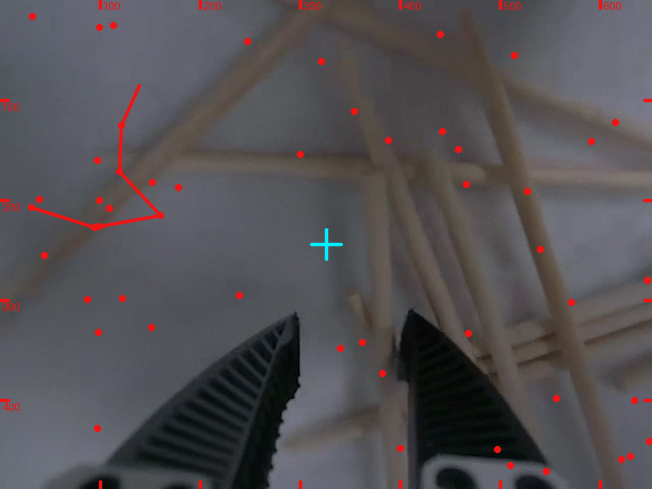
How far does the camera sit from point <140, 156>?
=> About 13.8 centimeters.
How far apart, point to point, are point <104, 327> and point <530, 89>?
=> Just about 14.5 centimeters.
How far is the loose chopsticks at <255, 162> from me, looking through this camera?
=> Close to 13.6 centimeters.
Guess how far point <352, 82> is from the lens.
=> The depth is 12.9 centimeters.
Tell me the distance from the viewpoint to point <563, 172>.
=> About 12.8 centimeters from the camera.
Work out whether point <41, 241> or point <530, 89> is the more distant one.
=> Point <41, 241>, I'd say.
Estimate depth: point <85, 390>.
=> The camera is 15.4 centimeters from point <85, 390>.
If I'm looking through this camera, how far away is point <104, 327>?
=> About 14.8 centimeters from the camera.
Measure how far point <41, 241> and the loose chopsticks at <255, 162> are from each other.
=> About 7.4 centimeters apart.
